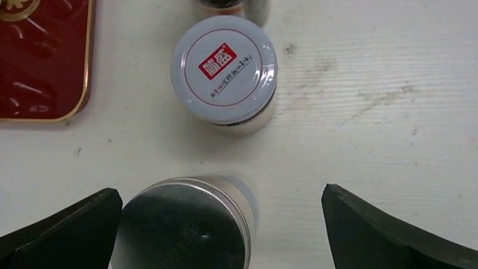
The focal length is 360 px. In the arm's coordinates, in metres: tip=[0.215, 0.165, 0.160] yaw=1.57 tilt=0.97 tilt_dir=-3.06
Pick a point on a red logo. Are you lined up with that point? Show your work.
Red logo: at (224, 55)
Going straight down, the gripper lands at: (220, 195)
Offset right in the image ≈ -0.004 m
Offset up in the image ≈ 0.075 m
Image right, in the arm's axes = (cos(yaw), sin(yaw)) = (cos(1.57), sin(1.57)) = (0.001, 1.000)
Image up, in the arm's axes = (-sin(yaw), cos(yaw)) = (-1.000, 0.001)
Move = offset right · image right + offset up · image up = -0.004 · (0.001, 1.000) + 0.075 · (-1.000, 0.001) = (-0.075, -0.004) m
Target = tip + move = (0.215, 0.165) + (-0.075, -0.004) = (0.140, 0.161) m
Length of the move = √((-0.075)² + (-0.004)²) = 0.075 m
Lined up (within 0.02 m)? 0.075 ≥ 0.02, so no
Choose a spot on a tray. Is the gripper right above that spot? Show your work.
Tray: at (36, 43)
Going straight down, the gripper lands at: (220, 195)
Offset right in the image ≈ -0.186 m
Offset up in the image ≈ 0.130 m
Image right, in the arm's axes = (cos(yaw), sin(yaw)) = (cos(1.57), sin(1.57)) = (0.001, 1.000)
Image up, in the arm's axes = (-sin(yaw), cos(yaw)) = (-1.000, 0.001)
Move = offset right · image right + offset up · image up = -0.186 · (0.001, 1.000) + 0.130 · (-1.000, 0.001) = (-0.130, -0.186) m
Target = tip + move = (0.215, 0.165) + (-0.130, -0.186) = (0.085, -0.021) m
Length of the move = √((-0.130)² + (-0.186)²) = 0.227 m
Lined up (within 0.02 m)? 0.227 ≥ 0.02, so no
